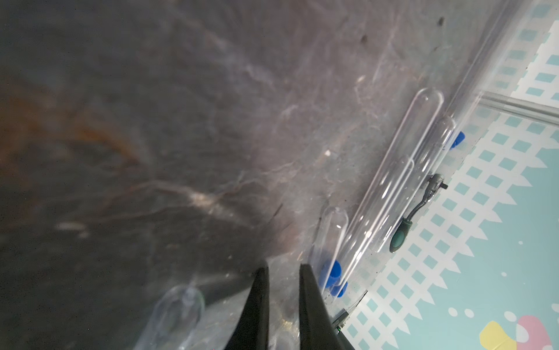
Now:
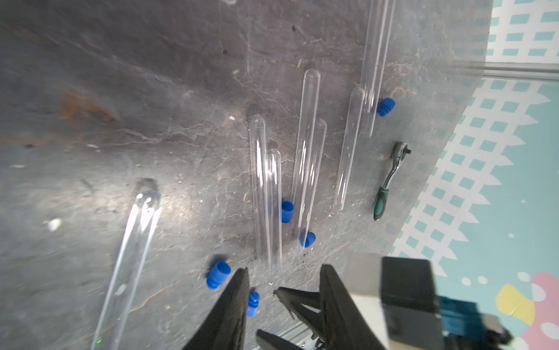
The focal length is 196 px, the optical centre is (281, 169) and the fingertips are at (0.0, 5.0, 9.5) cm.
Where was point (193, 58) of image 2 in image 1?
[319, 41]
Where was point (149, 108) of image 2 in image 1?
[213, 140]
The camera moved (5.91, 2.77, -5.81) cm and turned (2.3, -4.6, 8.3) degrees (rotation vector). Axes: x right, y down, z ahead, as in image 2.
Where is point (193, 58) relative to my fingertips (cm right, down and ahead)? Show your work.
Match in image 1: (319, 41)
Lens distortion: small
Corrected for the turn = (319, 41) rotated by (-2.3, 4.6, -8.3) degrees = (316, 45)
Parallax in x = 316 - 193 = 123 px
Pixels from centre = 316 - 281 = 35 px
Depth = (focal length * move right - pixels from centre * move ahead) / parallax = (196 * 5.91 - 35 * (-5.81)) / 123 = (1158.36 - (-203.35)) / 123 = 1361.71 / 123 = 11.1 cm
Right of the camera: about -5.0 cm
Down from the camera: about -5.9 cm
From the fingertips = (right, down, depth) - fingertips = (-5.0, -5.9, 11.1) - (0.0, 5.0, 9.5) = (-5.0, -10.9, 1.6) cm
Is that point where the fingertips would close? no
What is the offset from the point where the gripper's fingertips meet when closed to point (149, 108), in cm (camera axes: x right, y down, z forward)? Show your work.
Match in image 1: (213, 140)
Lens distortion: small
Corrected for the turn = (213, 140) rotated by (-2.3, 4.6, -8.3) degrees = (228, 157)
Parallax in x = 228 - 149 = 79 px
Pixels from centre = 228 - 281 = -53 px
Depth = (focal length * move right - pixels from centre * move ahead) / parallax = (196 * 5.91 - (-53) * (-5.81)) / 79 = (1158.36 - 307.93) / 79 = 850.43 / 79 = 10.8 cm
Right of the camera: about -7.3 cm
Down from the camera: about -3.2 cm
From the fingertips = (right, down, depth) - fingertips = (-7.3, -3.2, 10.8) - (0.0, 5.0, 9.5) = (-7.3, -8.2, 1.3) cm
Is that point where the fingertips would close? no
